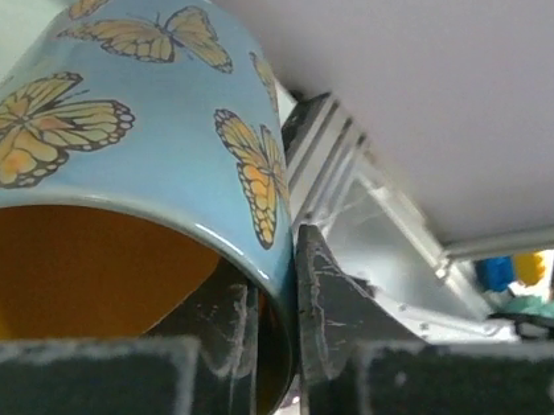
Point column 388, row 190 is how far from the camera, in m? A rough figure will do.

Roughly 0.76 m from the viewpoint.

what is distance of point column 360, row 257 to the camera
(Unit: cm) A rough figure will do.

It's about 70 cm away.

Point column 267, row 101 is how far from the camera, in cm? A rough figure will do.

14 cm.

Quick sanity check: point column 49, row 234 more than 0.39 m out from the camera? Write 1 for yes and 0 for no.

0

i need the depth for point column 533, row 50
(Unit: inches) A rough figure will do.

It's roughly 22 in from the lens.

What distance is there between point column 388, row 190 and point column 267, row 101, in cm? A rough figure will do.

Looks like 64 cm.

